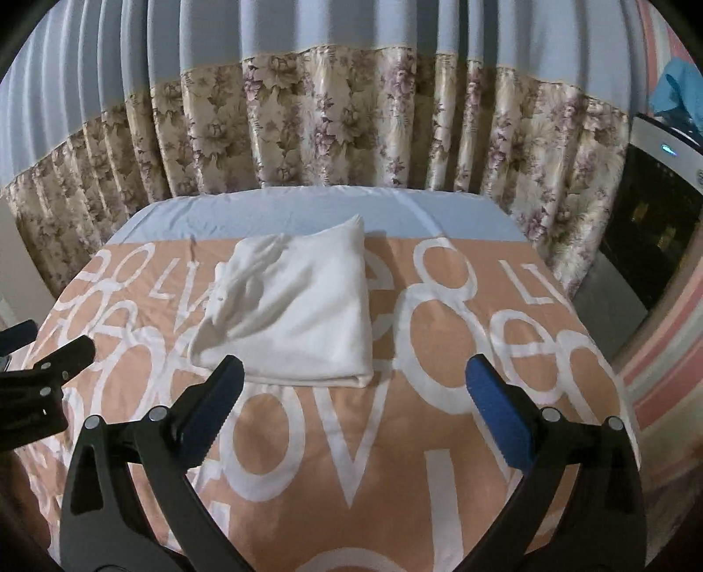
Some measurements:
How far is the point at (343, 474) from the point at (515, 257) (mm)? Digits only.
455
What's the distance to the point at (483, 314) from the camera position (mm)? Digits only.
339
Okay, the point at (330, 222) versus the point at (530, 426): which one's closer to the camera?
point at (530, 426)
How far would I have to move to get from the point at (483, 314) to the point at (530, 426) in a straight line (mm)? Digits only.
306
